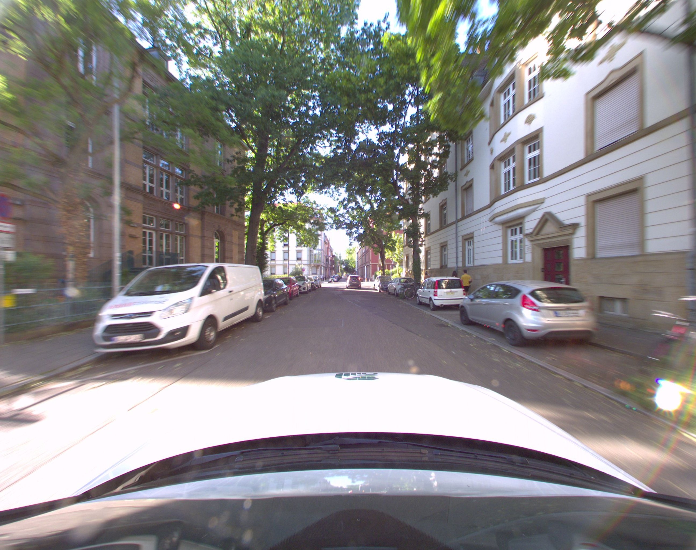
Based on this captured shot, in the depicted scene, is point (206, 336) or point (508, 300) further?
point (508, 300)

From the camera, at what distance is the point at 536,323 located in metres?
5.48

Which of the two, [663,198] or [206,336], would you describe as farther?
[663,198]

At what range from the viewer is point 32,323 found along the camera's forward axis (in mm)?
6386

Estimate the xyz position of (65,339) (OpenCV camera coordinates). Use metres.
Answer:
(-6.83, 1.54, 6.20)

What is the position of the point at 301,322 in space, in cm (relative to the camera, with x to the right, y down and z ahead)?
(-166, 156, 842)

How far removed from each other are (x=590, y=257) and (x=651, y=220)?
176 cm

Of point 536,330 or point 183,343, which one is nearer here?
point 183,343

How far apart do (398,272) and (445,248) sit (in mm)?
33293

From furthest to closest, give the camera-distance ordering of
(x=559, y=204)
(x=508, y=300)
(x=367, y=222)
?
(x=367, y=222) > (x=559, y=204) > (x=508, y=300)

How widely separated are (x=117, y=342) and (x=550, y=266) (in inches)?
514

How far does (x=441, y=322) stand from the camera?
29.3ft

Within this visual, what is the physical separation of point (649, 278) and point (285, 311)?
11372 mm

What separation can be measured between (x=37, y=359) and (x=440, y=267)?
20.2m

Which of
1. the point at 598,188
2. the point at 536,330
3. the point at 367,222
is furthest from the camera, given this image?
the point at 367,222

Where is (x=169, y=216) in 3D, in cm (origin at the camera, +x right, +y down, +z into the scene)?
(-1319, -404, 1873)

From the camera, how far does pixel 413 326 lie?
781 centimetres

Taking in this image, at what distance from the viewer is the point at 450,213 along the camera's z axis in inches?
734

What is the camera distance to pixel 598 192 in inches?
305

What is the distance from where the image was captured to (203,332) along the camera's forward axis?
5.50 meters

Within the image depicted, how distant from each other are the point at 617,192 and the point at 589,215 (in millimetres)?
947

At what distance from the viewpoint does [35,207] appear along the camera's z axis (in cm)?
1129

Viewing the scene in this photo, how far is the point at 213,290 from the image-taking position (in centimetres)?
593
